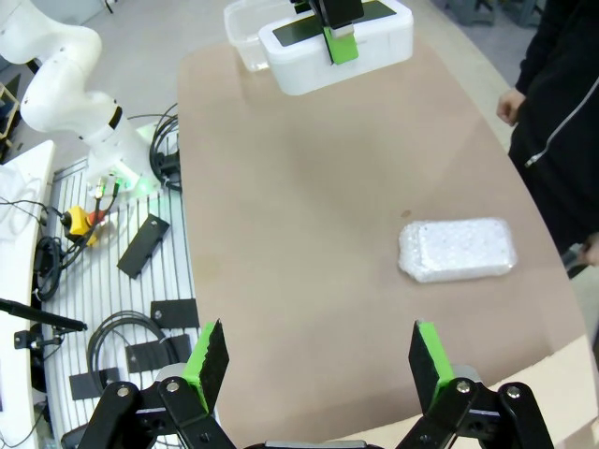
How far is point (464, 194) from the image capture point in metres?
0.523

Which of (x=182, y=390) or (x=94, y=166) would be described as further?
(x=94, y=166)

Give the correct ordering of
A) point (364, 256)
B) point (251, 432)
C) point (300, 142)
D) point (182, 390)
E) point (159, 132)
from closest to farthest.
1. point (182, 390)
2. point (251, 432)
3. point (364, 256)
4. point (300, 142)
5. point (159, 132)

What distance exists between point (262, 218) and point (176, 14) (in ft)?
9.842

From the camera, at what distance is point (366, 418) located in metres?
0.412

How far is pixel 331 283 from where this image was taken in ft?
1.626

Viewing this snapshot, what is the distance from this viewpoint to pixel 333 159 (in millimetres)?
580

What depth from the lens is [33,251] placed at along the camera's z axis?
705mm

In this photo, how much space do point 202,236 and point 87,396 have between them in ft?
1.546

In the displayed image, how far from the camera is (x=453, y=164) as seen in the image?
0.547 metres

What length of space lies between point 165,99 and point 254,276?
195.4cm

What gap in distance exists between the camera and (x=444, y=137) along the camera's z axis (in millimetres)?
570

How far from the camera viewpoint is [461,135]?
22.39 inches

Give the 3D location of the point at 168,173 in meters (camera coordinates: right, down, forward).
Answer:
(-0.320, -0.145, 0.781)

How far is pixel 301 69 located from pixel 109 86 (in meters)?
2.675

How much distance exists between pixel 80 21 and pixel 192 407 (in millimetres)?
4701

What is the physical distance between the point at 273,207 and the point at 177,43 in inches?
96.68

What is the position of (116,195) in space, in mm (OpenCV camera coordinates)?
(-448, -92, 745)

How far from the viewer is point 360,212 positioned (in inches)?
21.01

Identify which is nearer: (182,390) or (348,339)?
(182,390)

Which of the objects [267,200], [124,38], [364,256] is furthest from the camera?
[124,38]

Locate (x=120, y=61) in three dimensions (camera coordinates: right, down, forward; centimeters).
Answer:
(-153.0, -146.0, 234.9)

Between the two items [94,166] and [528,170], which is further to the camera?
[94,166]
